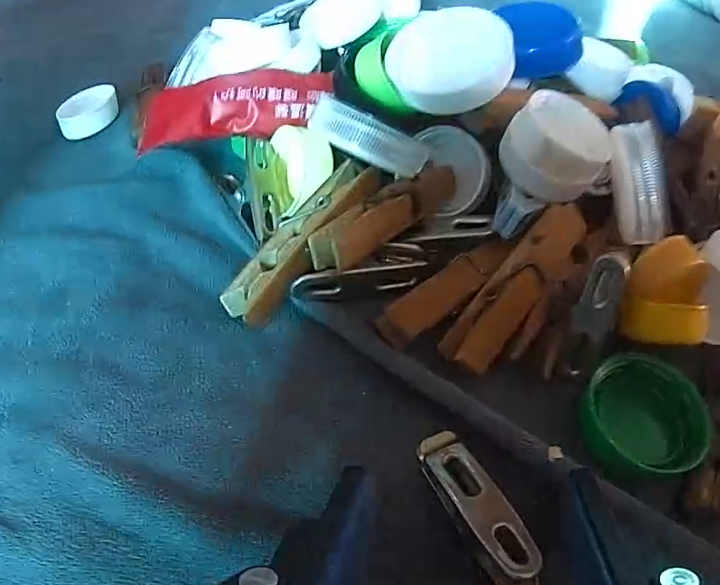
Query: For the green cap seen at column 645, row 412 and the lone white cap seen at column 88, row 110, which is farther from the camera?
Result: the lone white cap
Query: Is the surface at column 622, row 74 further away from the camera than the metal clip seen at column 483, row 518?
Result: yes
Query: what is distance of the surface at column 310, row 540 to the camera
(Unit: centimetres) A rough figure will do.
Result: 9 cm
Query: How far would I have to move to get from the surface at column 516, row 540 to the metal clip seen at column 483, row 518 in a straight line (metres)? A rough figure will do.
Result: 0.01 m
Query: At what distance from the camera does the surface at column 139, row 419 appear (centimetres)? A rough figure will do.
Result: 13 cm
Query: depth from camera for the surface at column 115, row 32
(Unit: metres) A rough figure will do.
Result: 0.29 m
